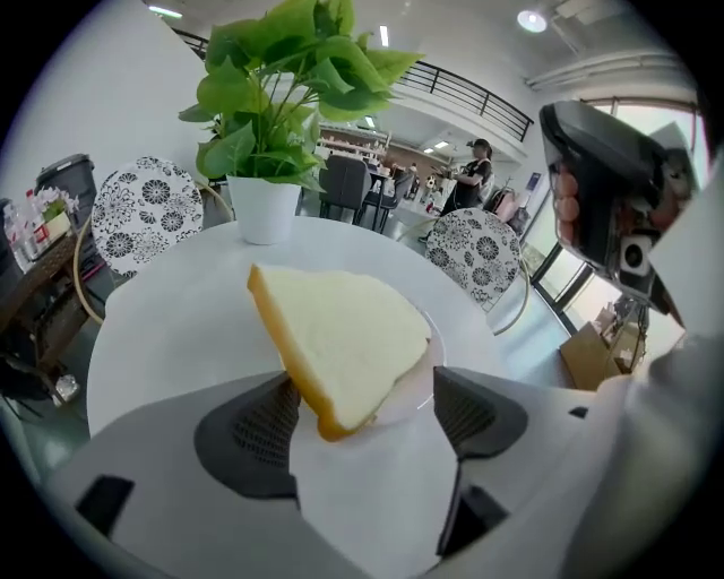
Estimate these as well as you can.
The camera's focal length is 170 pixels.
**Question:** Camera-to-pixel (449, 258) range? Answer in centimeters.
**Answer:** Approximately 71.4 cm

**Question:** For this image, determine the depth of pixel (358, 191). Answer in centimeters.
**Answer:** Approximately 131.7 cm

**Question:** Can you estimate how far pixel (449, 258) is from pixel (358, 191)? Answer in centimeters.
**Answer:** Approximately 100.5 cm

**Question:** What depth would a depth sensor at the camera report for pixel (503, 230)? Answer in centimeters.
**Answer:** Approximately 56.9 cm

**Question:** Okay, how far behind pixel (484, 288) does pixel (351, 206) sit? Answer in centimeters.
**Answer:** Approximately 82.5 cm

